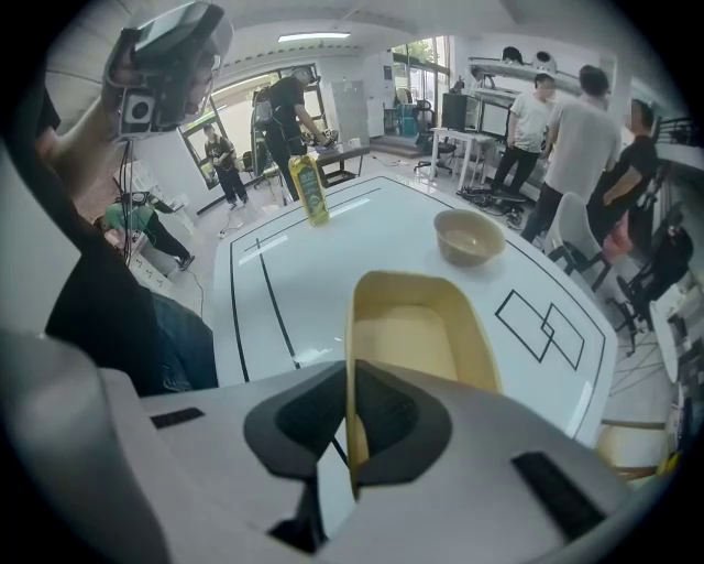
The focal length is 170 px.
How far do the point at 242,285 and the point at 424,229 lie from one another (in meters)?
0.37

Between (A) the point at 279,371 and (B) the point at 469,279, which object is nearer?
(A) the point at 279,371

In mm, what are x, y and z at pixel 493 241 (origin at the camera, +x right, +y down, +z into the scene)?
(229, -59, 215)

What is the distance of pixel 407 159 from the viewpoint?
284.5 centimetres

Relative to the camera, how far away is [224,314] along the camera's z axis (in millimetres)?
250

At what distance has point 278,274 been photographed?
28.7 centimetres

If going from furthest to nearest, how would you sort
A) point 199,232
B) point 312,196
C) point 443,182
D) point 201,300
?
point 199,232, point 443,182, point 201,300, point 312,196

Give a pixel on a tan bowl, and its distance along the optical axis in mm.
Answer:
[471,235], 252 mm

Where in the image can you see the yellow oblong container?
(420, 328)

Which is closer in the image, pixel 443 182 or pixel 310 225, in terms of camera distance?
pixel 310 225

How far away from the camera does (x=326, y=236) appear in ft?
1.10

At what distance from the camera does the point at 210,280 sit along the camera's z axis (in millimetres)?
1605

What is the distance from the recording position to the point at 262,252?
0.34 meters

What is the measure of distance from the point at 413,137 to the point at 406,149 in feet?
2.46

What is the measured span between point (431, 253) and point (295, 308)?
0.24m

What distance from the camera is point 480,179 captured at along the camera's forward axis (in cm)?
194.2

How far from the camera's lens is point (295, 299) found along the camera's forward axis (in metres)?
0.25

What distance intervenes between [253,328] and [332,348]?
129 mm

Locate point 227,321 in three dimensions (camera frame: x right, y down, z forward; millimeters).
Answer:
(-210, 72, 240)
